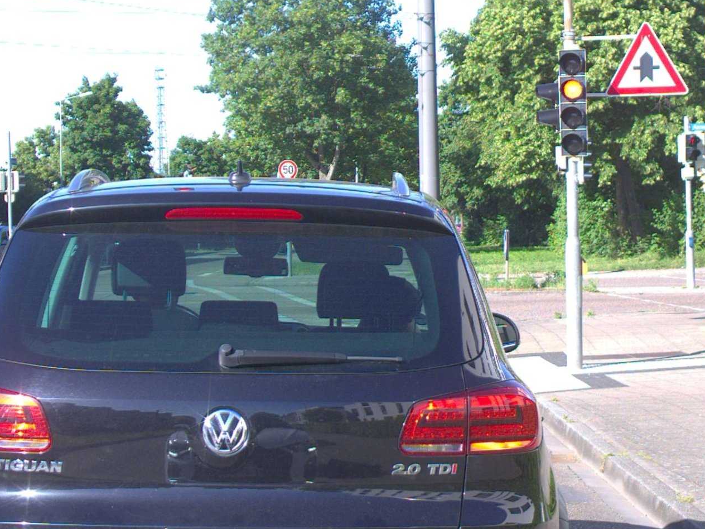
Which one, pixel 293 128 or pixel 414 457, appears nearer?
pixel 414 457

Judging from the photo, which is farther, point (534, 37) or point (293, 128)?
point (293, 128)

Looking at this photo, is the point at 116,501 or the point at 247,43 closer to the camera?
the point at 116,501

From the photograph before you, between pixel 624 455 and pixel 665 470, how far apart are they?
2.88ft

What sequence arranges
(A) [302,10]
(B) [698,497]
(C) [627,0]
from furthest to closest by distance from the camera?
1. (A) [302,10]
2. (C) [627,0]
3. (B) [698,497]

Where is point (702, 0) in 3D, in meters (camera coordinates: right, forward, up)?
(9.65, 52.59, 7.23)

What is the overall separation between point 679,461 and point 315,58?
55054mm

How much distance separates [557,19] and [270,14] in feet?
70.6

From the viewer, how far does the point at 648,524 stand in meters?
10.2

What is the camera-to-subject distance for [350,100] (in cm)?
6797

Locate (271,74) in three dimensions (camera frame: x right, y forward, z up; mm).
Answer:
(-2820, 66843, 6615)

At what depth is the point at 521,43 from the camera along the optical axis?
159 ft

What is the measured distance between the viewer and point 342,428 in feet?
15.4

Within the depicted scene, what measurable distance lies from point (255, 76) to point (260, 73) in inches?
15.0

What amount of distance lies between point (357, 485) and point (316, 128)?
63.2 meters

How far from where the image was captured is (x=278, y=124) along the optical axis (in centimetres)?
7007

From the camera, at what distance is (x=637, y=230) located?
51.9 m

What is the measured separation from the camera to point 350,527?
4708 millimetres

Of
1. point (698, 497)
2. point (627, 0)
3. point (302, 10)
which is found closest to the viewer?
point (698, 497)

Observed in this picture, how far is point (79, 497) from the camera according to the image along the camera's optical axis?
4.71 meters

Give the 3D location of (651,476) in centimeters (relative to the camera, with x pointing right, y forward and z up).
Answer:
(175, 1120, -123)

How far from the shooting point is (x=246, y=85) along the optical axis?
67.2 meters

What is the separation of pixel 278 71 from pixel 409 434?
215ft
